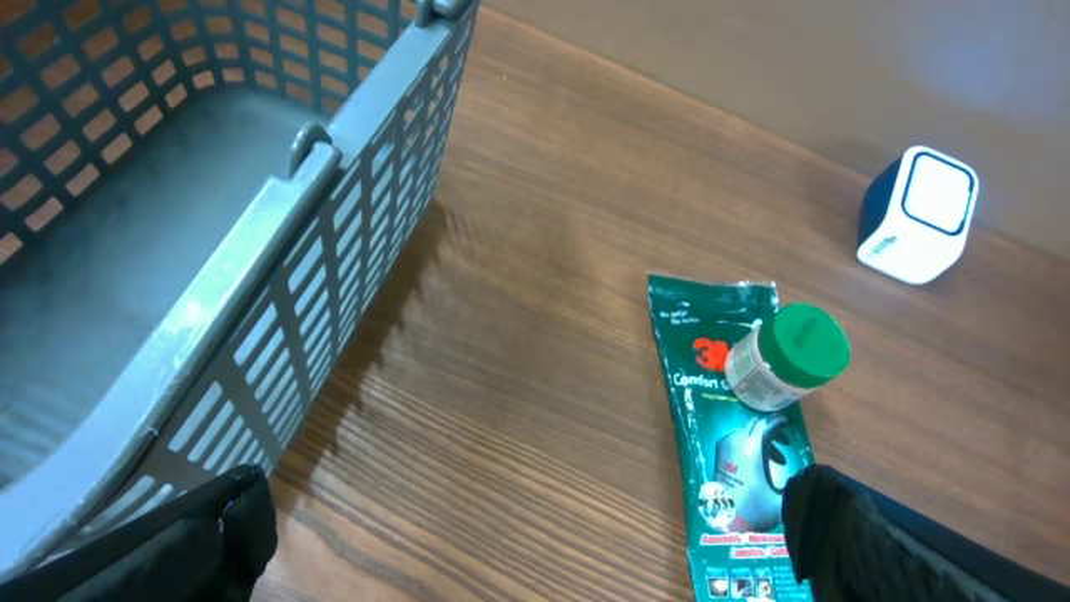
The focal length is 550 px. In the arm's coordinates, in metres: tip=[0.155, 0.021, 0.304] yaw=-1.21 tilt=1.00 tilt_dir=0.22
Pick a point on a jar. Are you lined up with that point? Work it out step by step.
Jar: at (793, 353)
Where the gripper would land if lowered vertically: (432, 583)
Error right in the image ≈ 0.253 m
Error up in the image ≈ 0.157 m
Image right, in the arm's axes = (cos(yaw), sin(yaw)) = (cos(-1.21), sin(-1.21)) = (0.353, -0.936)
Image up, in the arm's axes = (-sin(yaw), cos(yaw)) = (0.936, 0.353)
Move = error right × image right + error up × image up = 0.253 × (0.353, -0.936) + 0.157 × (0.936, 0.353) = (0.236, -0.181) m
Goal = tip + move = (0.155, 0.021) + (0.236, -0.181) = (0.391, -0.160) m
Distance to move = √(0.236² + (-0.181)²) = 0.297 m
Lined up (within 0.02 m)? 0.297 ≥ 0.02, so no
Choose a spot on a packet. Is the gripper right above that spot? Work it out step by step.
Packet: at (741, 443)
Where the gripper would land if lowered vertically: (432, 583)
Error right in the image ≈ 0.242 m
Error up in the image ≈ 0.107 m
Image right, in the arm's axes = (cos(yaw), sin(yaw)) = (cos(-1.21), sin(-1.21)) = (0.353, -0.936)
Image up, in the arm's axes = (-sin(yaw), cos(yaw)) = (0.936, 0.353)
Move = error right × image right + error up × image up = 0.242 × (0.353, -0.936) + 0.107 × (0.936, 0.353) = (0.186, -0.189) m
Goal = tip + move = (0.155, 0.021) + (0.186, -0.189) = (0.341, -0.168) m
Distance to move = √(0.186² + (-0.189)²) = 0.265 m
Lined up (within 0.02 m)? 0.265 ≥ 0.02, so no
